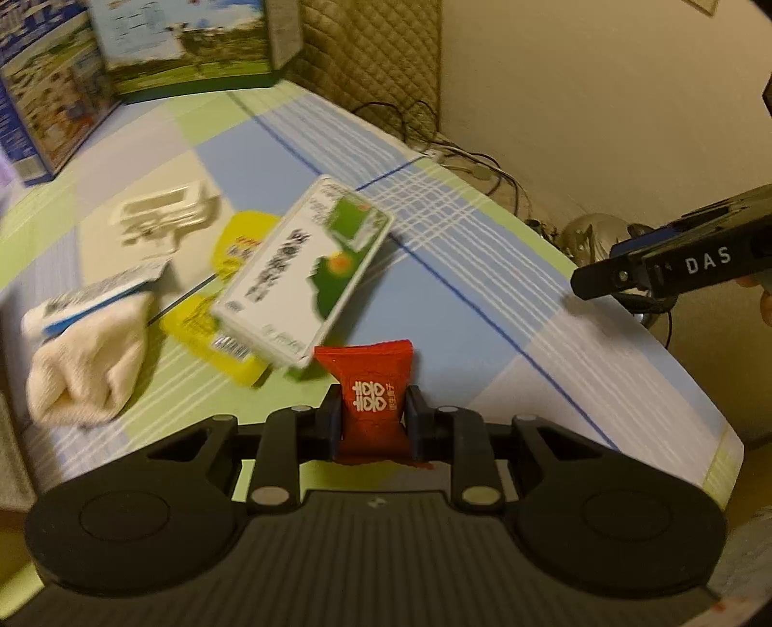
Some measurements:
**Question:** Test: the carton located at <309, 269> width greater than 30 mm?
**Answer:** Yes

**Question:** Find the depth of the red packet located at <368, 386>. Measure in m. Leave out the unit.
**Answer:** 0.137

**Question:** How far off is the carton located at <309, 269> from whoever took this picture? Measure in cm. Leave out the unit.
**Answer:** 18.4

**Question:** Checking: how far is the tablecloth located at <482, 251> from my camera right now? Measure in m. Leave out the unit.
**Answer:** 0.239

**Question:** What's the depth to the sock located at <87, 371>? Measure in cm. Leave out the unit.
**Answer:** 15.0

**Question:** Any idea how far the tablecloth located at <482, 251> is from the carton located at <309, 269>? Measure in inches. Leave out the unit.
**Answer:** 4.8

